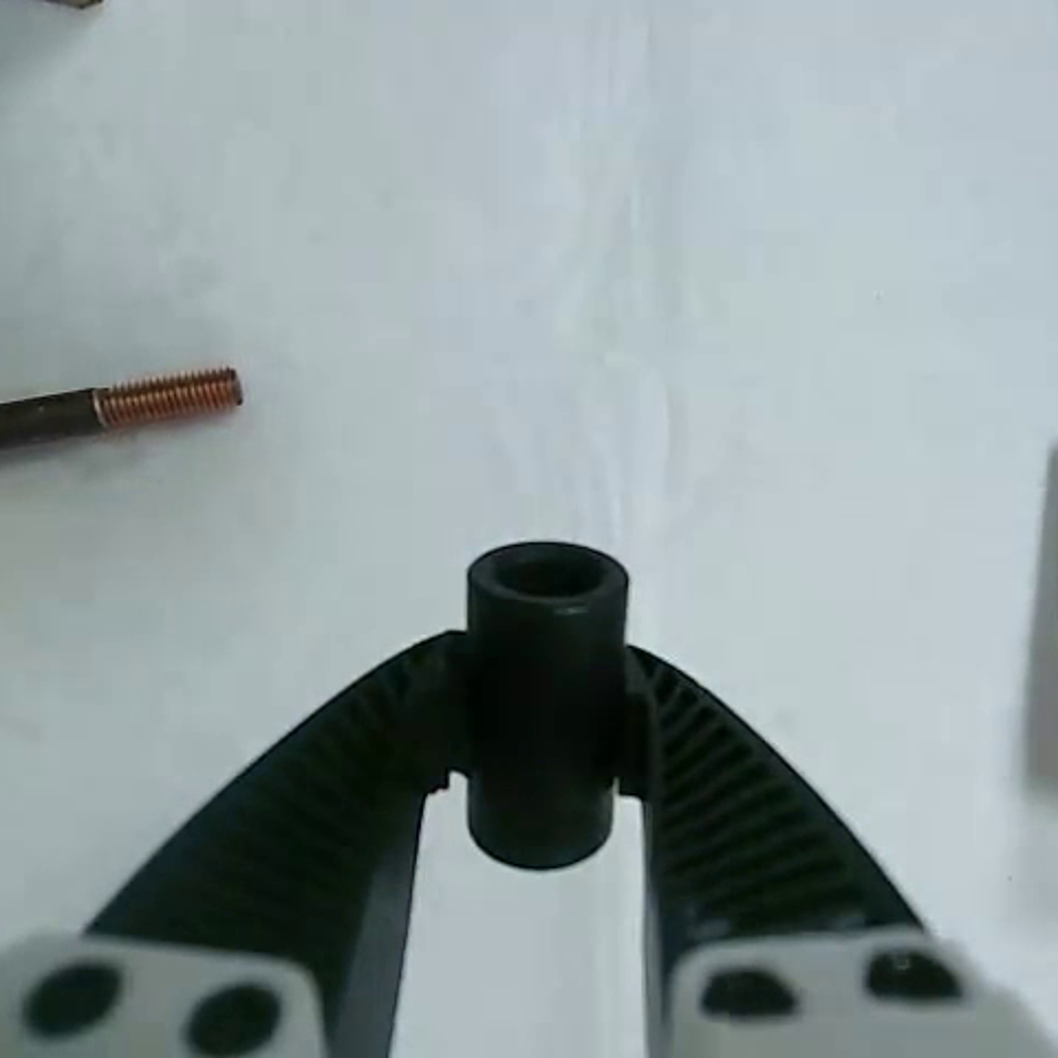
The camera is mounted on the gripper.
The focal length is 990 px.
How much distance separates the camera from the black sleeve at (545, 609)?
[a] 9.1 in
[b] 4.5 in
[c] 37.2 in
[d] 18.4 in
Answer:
b
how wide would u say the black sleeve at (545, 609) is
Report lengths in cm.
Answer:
1.9 cm
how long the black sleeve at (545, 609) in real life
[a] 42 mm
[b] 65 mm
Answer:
a
